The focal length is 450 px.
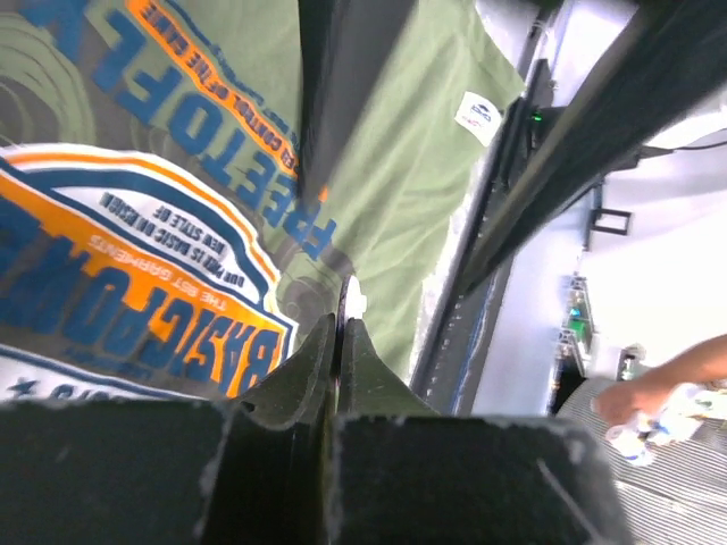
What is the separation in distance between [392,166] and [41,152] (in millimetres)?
214

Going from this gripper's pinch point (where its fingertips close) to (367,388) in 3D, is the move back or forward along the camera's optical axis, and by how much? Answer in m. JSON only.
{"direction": "back", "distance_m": 0.063}

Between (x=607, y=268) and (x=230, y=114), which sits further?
(x=607, y=268)

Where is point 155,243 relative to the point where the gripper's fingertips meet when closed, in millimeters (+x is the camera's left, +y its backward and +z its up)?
(79, -33, 31)

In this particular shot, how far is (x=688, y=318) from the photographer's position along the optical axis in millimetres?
972

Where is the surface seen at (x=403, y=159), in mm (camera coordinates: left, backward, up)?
(-30, -322, 84)

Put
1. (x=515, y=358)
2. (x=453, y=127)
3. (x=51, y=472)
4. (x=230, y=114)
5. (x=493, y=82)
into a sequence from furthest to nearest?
(x=515, y=358) > (x=493, y=82) > (x=453, y=127) > (x=230, y=114) > (x=51, y=472)

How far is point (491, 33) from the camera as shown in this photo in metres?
0.426

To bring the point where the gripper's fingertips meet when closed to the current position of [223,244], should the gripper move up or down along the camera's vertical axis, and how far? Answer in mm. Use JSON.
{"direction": "up", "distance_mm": 32}

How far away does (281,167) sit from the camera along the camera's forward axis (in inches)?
9.15

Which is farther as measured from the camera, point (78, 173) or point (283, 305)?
point (283, 305)

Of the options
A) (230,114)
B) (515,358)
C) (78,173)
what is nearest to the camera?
(78,173)

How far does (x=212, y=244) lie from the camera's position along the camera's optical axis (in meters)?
0.204

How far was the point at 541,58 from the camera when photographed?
1.828ft

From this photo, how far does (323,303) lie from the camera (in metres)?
0.262

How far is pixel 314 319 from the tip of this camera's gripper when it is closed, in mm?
114

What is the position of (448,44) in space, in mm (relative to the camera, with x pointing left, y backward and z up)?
(-70, -360, 188)

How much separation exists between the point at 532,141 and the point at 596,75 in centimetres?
52.1

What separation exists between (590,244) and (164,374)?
103.8cm

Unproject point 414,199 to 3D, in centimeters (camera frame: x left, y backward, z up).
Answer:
(-4.1, -34.6, 5.9)

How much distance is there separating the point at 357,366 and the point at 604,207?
1069mm

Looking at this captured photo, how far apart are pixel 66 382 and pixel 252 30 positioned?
0.563 feet

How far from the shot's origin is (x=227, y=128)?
0.204 m

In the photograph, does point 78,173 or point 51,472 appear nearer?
point 51,472

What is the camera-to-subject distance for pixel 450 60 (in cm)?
36.2

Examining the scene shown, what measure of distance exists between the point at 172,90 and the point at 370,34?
0.376ft

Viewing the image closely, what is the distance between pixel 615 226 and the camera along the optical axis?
0.961 meters
